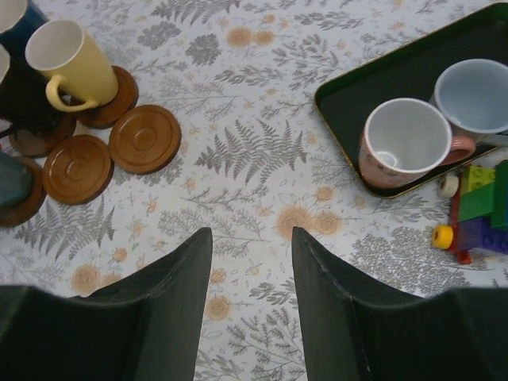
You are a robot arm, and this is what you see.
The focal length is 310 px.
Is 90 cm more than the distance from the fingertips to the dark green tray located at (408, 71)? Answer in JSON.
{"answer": true}
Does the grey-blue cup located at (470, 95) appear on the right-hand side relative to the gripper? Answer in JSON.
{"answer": true}
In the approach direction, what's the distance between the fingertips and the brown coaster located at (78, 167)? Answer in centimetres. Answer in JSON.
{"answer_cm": 24.5}
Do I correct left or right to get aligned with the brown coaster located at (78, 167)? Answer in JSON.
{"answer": "left"}
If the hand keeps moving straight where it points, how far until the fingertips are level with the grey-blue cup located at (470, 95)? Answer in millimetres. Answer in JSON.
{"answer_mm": 226}
